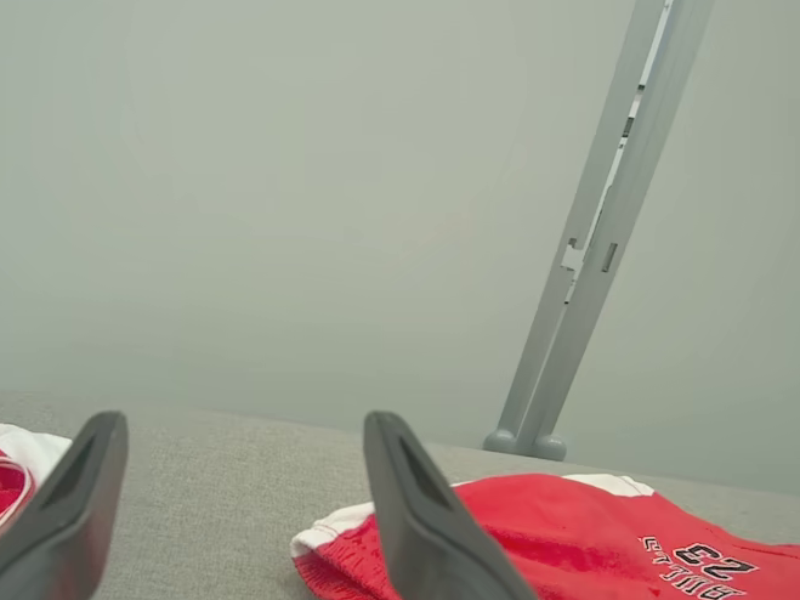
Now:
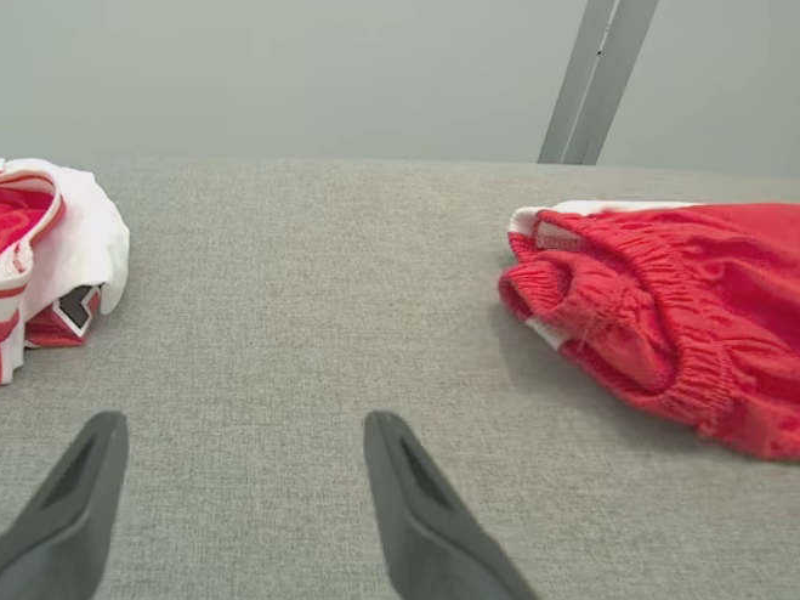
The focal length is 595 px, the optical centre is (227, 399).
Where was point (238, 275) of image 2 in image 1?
[181, 561]
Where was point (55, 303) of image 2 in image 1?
hidden
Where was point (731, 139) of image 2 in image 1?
[675, 424]
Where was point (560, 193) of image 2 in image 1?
hidden
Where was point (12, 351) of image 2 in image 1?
out of view
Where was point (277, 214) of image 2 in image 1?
[231, 494]
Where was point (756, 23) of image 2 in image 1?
[690, 332]
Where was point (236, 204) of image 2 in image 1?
[196, 477]
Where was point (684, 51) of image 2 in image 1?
[626, 348]
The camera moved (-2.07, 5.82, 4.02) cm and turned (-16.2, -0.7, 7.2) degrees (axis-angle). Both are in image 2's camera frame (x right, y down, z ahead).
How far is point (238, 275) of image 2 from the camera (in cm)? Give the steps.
Same point in image 1: (181, 561)
Lens distortion: small
With the camera's turn undone = (181, 561) rotated by (16.2, 0.7, -7.2) degrees = (199, 393)
Shift in y = 393 - 275 = 118 px
Pixels from centre = 393 - 399 = -6 px
Depth = (focal length * move down - pixels from centre * move ahead) / shift = (595 * 5.82 - (-6) * 4.02) / 118 = (3462.9 - (-24.12)) / 118 = 3487.02 / 118 = 29.6 cm
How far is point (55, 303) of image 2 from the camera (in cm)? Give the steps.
Same point in image 1: hidden, so can't triangulate
Depth by eye ≈ 24.5 cm
